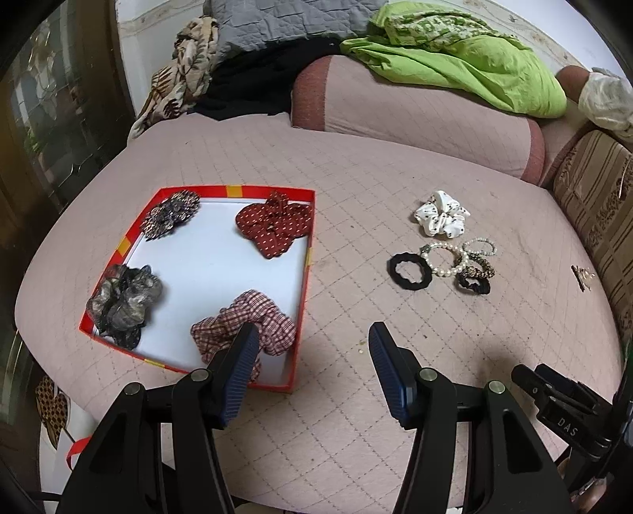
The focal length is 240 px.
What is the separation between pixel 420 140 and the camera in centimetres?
54.1

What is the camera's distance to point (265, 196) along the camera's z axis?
1.132 ft

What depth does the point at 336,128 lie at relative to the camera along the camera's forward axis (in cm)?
57.0

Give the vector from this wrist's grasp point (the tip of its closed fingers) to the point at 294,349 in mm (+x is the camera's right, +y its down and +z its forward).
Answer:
(-18, 39, 74)

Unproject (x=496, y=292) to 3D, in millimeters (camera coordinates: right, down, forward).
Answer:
(255, 39, 272)

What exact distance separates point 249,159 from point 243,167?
0.106ft

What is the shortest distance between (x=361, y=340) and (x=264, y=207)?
19.8 cm

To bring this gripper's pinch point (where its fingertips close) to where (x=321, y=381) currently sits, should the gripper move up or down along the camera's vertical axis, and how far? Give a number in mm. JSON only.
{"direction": "down", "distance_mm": 72}

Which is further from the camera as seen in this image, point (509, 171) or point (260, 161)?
point (509, 171)

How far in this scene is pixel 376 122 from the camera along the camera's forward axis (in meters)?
0.54

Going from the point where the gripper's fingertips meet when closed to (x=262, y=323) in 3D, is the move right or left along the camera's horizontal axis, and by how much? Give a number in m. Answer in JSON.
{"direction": "left", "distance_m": 0.045}

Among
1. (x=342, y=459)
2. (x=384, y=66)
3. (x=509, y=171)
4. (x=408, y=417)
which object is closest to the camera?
(x=408, y=417)

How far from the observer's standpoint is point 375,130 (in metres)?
0.55

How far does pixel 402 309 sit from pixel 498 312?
0.15m

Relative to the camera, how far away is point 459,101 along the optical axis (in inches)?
17.75

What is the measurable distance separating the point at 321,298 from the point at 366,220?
147mm

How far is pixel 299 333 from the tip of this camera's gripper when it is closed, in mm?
98

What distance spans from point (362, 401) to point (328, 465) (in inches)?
2.70

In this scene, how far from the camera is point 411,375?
0.07m

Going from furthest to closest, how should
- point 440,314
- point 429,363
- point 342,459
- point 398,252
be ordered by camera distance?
point 398,252, point 440,314, point 429,363, point 342,459

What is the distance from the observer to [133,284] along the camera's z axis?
202 mm

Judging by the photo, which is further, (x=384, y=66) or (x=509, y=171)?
(x=509, y=171)

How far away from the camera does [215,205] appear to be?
343mm

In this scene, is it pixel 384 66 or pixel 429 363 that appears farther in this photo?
pixel 384 66

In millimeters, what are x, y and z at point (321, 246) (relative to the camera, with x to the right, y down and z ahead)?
(8, -24, 310)

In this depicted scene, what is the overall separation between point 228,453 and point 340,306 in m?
0.19

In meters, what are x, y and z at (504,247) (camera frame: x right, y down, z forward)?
(0.325, -0.030, 0.325)
